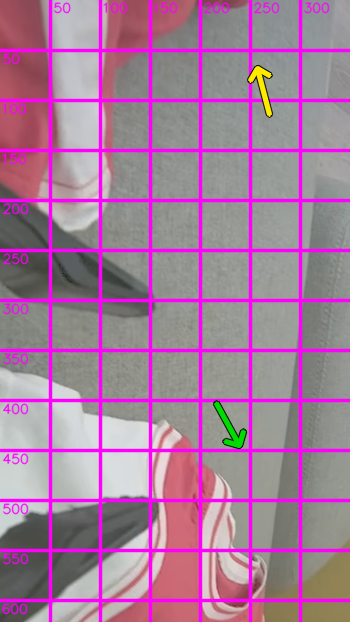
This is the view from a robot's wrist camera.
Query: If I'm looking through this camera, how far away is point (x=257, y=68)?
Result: About 0.28 m.
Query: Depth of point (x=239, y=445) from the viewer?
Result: About 0.31 m.
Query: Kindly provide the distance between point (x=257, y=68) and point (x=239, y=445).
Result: About 0.23 m.
